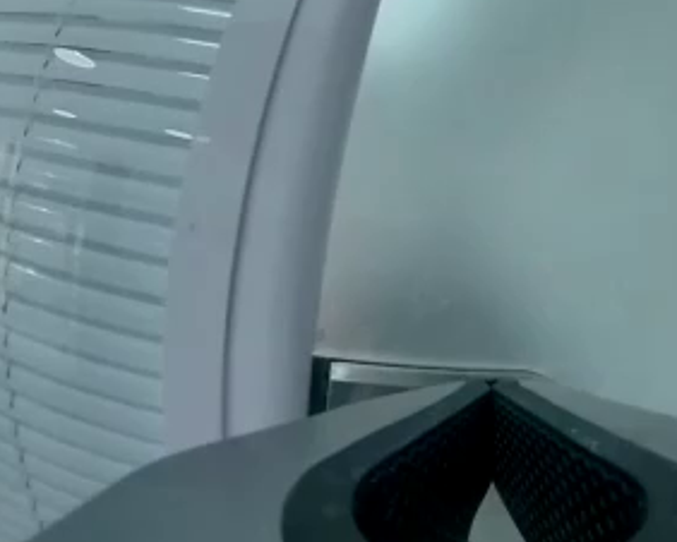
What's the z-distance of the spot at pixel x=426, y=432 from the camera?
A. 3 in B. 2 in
A
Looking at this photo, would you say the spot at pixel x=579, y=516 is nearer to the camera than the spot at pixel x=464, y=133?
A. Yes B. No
A
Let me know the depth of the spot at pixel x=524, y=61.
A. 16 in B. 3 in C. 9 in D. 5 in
C
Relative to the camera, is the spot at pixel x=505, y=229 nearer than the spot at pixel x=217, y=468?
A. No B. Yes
A
